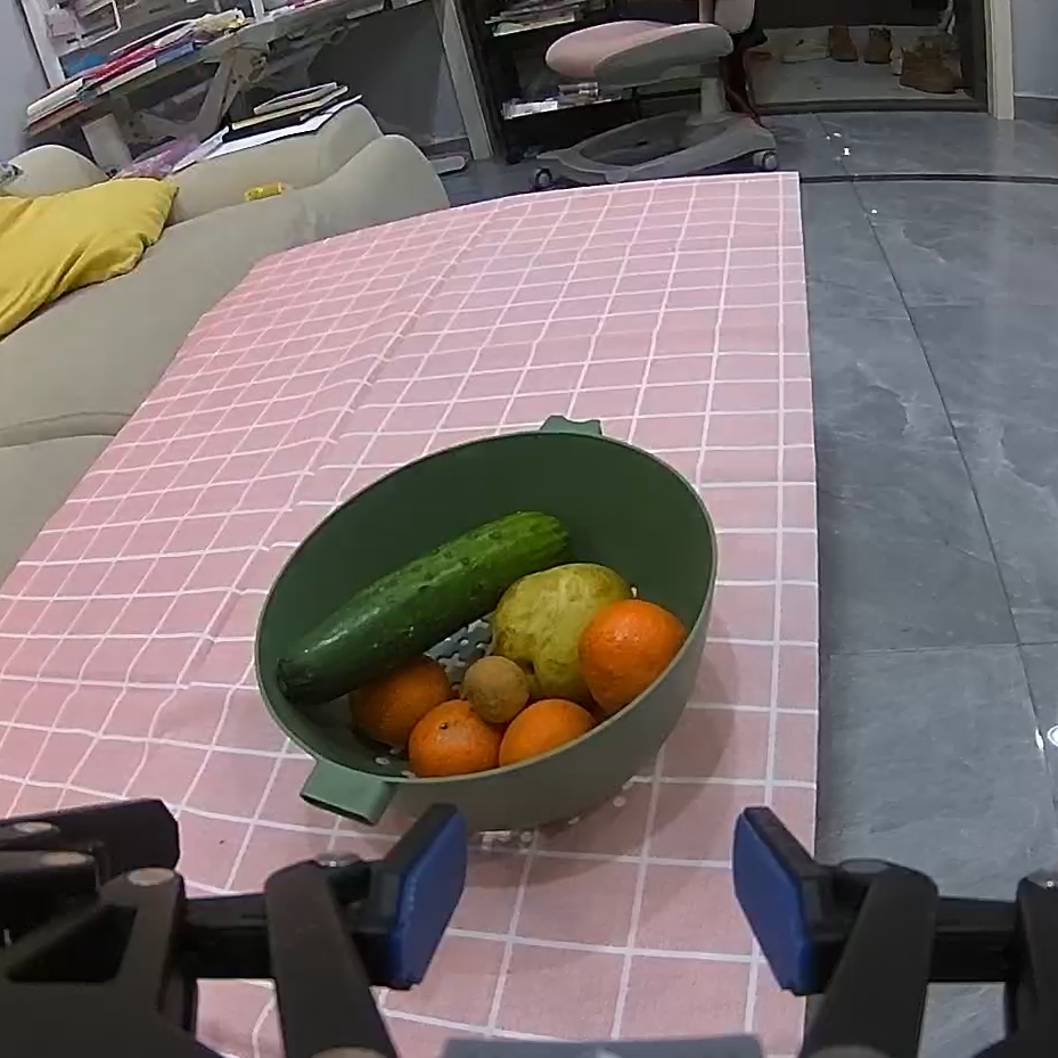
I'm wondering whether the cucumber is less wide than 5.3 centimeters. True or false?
true

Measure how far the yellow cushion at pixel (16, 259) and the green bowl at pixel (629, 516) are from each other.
132.2 centimeters

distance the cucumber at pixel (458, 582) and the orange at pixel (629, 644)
8.9 centimeters

